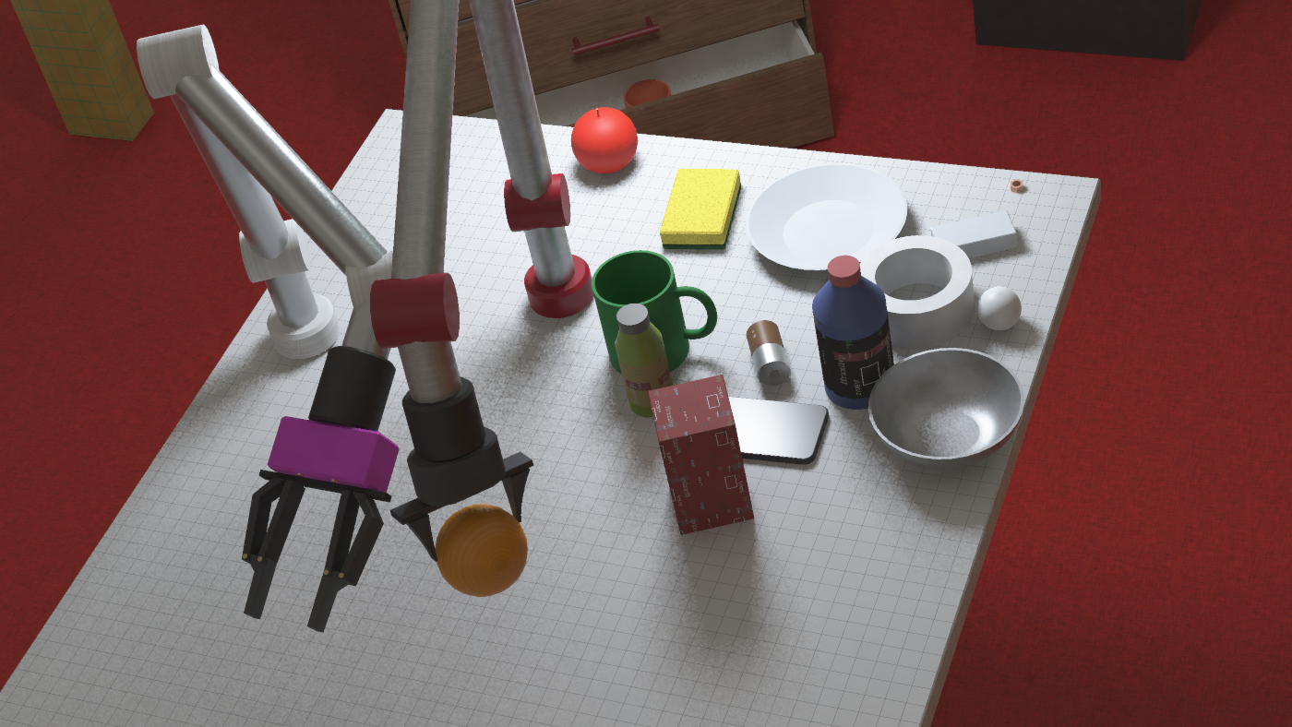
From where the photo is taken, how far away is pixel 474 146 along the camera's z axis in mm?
2549

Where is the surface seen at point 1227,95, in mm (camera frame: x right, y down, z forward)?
(889, -410, 3430)

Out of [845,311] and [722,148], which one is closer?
[845,311]

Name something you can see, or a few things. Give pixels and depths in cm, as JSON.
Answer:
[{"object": "bowl", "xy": [946, 407], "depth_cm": 212.9}, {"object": "bottle", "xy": [640, 357], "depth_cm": 213.6}]

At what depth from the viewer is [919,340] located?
2190mm

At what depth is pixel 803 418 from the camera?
2145 millimetres

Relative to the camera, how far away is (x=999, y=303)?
216.8 centimetres

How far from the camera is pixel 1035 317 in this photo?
7.222 ft

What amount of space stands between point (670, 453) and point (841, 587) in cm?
19.3

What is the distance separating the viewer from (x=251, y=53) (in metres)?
3.952

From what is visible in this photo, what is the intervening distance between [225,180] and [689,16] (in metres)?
1.408

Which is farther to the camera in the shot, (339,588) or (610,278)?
(610,278)

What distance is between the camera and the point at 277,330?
91.49 inches

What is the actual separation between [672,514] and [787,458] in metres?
0.122

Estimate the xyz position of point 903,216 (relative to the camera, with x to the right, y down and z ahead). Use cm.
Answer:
(26.4, -15.1, 230.5)

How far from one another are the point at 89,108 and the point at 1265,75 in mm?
1925

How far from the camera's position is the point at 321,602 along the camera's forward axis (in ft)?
6.203
